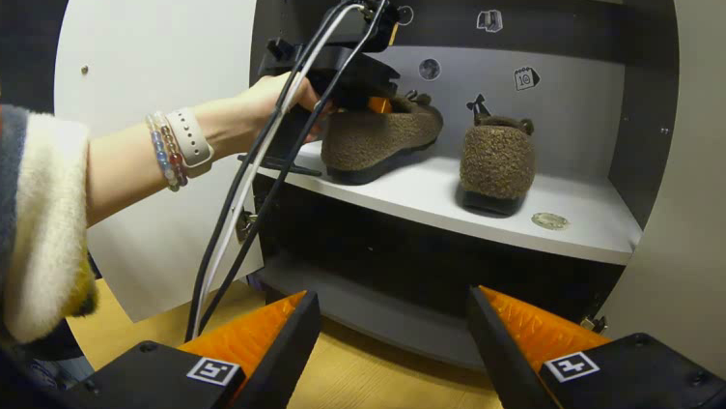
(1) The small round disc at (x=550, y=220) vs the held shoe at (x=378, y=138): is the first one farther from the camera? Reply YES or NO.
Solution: NO.
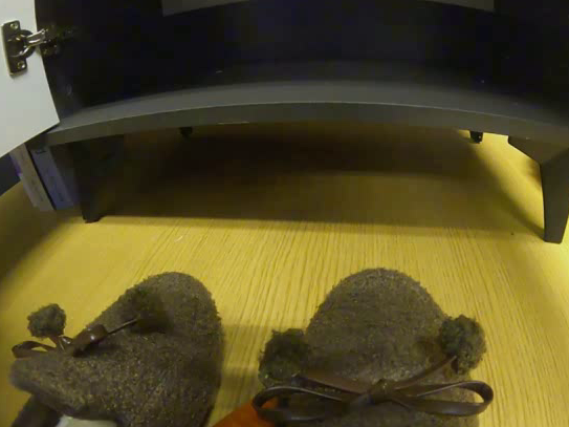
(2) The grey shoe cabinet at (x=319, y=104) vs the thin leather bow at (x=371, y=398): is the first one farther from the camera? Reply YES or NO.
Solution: YES.
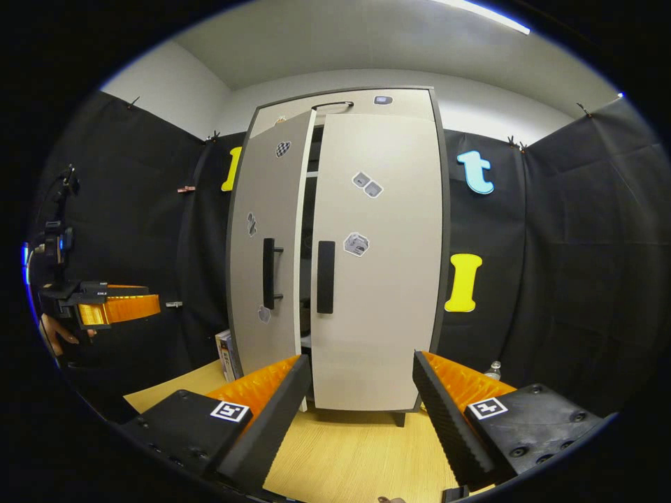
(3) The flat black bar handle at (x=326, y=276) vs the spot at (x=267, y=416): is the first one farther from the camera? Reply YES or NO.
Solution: YES.
